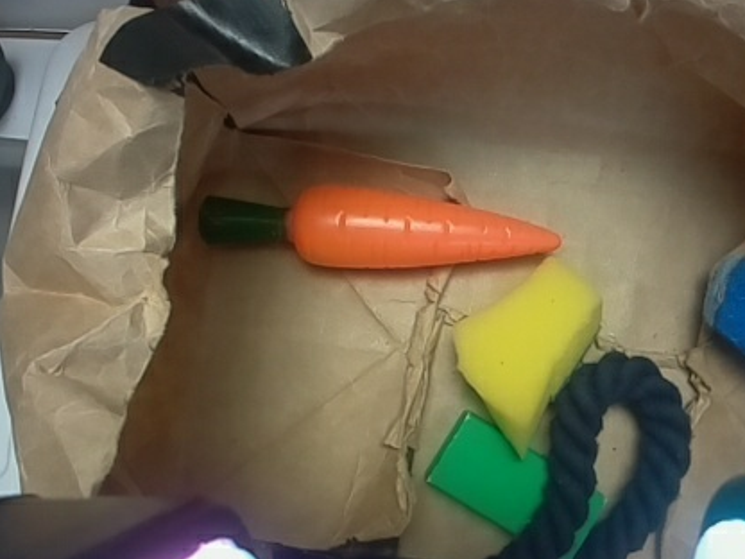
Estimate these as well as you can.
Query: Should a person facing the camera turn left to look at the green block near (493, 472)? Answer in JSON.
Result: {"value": "yes"}
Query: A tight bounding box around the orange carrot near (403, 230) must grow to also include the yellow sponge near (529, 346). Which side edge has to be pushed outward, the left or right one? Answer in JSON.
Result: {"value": "right"}
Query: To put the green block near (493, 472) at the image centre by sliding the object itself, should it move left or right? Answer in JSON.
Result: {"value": "left"}
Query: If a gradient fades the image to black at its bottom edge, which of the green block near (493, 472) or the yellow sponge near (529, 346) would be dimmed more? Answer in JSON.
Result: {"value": "the green block"}
